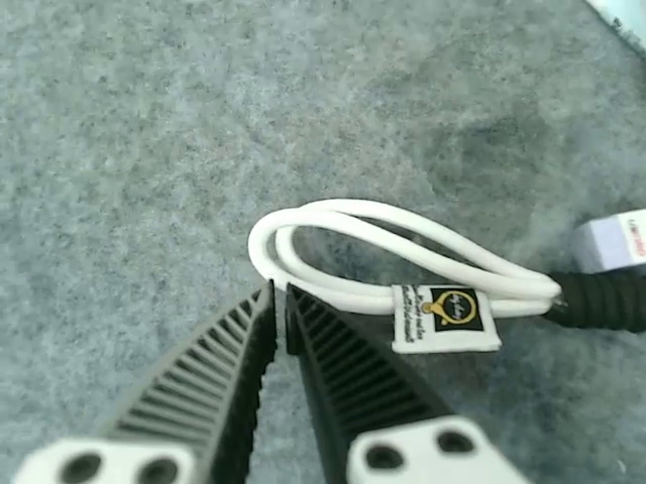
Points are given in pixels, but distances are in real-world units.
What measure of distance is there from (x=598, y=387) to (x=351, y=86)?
0.116 m

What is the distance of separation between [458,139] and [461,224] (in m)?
0.027

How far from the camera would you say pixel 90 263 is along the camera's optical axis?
14.9cm

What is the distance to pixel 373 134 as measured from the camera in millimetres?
146

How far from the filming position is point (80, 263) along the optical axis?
149 mm

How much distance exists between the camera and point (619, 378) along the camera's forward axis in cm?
12.8

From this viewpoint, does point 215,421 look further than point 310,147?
No

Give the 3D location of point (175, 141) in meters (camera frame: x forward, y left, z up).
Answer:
(0.154, 0.049, 0.035)

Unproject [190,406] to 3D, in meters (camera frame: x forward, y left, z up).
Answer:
(0.085, 0.024, -0.030)

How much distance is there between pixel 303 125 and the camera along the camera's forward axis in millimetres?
149

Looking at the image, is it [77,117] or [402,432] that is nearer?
[402,432]

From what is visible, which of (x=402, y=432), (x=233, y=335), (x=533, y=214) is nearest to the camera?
(x=402, y=432)

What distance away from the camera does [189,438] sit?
0.078 m

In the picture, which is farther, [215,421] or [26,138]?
[26,138]

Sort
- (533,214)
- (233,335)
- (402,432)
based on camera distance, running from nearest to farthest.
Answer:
1. (402,432)
2. (233,335)
3. (533,214)

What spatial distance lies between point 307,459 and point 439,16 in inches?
5.63

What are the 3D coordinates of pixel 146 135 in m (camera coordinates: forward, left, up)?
(0.155, 0.059, 0.038)

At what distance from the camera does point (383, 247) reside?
133 millimetres

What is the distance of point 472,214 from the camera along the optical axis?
0.453 feet

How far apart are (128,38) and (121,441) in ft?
0.463

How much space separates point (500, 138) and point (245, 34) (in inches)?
3.60

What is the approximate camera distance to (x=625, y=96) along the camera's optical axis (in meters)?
0.139
